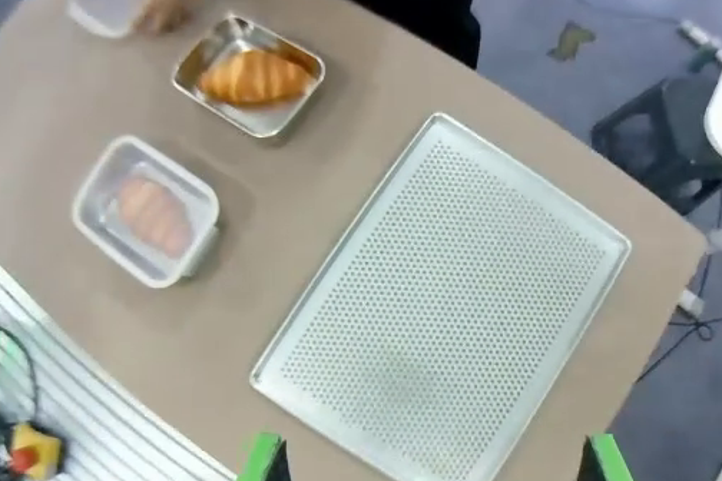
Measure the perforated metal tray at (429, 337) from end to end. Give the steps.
Real span ≈ 40.9 cm
Opposite edges: (353, 453), (537, 174)
Span in the image = sqrt((537 - 353)^2 + (453 - 174)^2) = 334 px
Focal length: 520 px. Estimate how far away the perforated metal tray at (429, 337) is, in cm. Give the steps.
Distance from the camera = focal length * real span / span in the image = 520 * 40.9 / 334 = 63.7 cm
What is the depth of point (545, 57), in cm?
162.0
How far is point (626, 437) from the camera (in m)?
1.481
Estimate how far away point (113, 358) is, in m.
0.580
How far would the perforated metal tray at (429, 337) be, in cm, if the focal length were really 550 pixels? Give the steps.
Distance from the camera = focal length * real span / span in the image = 550 * 40.9 / 334 = 67.4 cm
